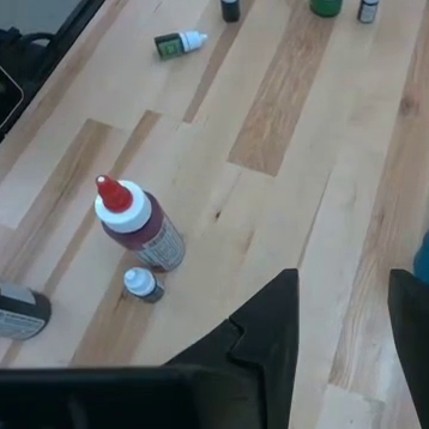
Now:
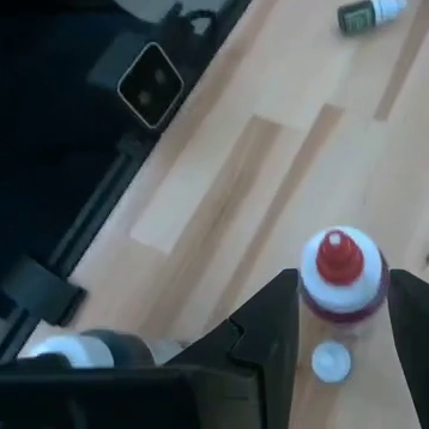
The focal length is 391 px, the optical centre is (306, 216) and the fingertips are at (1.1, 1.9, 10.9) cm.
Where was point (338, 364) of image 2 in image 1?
[145, 282]
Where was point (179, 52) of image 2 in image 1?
[16, 67]
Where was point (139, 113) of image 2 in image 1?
out of view
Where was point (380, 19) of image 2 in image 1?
[188, 48]
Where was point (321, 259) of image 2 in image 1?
[104, 195]
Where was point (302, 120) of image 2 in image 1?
[128, 122]
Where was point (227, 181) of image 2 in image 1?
[66, 170]
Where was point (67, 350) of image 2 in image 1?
out of view
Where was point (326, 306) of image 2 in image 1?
[114, 229]
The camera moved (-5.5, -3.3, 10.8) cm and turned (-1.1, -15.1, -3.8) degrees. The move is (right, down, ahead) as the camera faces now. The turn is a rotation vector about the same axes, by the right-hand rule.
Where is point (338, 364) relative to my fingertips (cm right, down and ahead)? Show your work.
Same point in image 1: (145, 282)
Lens distortion: small
With the camera's turn undone = (145, 282) rotated by (1.1, 15.1, 3.8) degrees = (253, 263)
Shift in y = 263 - 364 = -101 px
Pixels from centre = 263 - 216 = 47 px
Depth = (focal length × move down - pixels from centre × move ahead) / shift = (391 × (-3.3) - 47 × 10.8) / (-101) = (-1290.3 - 507.6) / (-101) = -1797.9 / (-101) = 17.8 cm
Right of the camera = (x - centre x) × depth / focal length = (338 - 306) × 17.8 / 391 = 1.5 cm
Down from the camera = (y - centre y) × depth / focal length = (364 - 216) × 17.8 / 391 = 6.7 cm
Offset = (right, down, depth) - fingertips = (1.5, 6.7, 17.8) - (1.1, 1.9, 10.9) = (0.4, 4.8, 6.9) cm
Between the fingers? no
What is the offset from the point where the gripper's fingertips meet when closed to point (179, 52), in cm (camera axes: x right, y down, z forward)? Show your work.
Same point in image 1: (16, 67)
Lens distortion: small, but there's too little parallax to triangulate reliably
Depth ≈ 26.7 cm
Right of the camera ≈ -8.8 cm
Down from the camera ≈ -11.3 cm
Offset = (right, down, depth) - fingertips = (-8.8, -11.3, 26.7) - (1.1, 1.9, 10.9) = (-9.9, -13.2, 15.8) cm
Between the fingers? no
